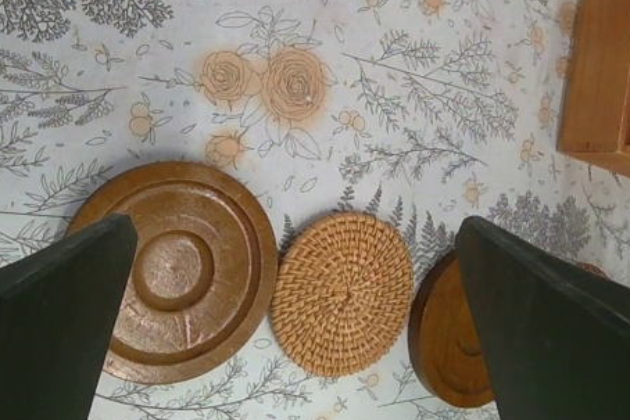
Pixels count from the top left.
Would the gripper still be short of the woven coaster at x=342, y=298 after advancing 9 centimetres in the direction it points? Reply YES or NO.
=> NO
The gripper must shift which way to line up with the woven coaster at x=342, y=298, left or right?
=> Right
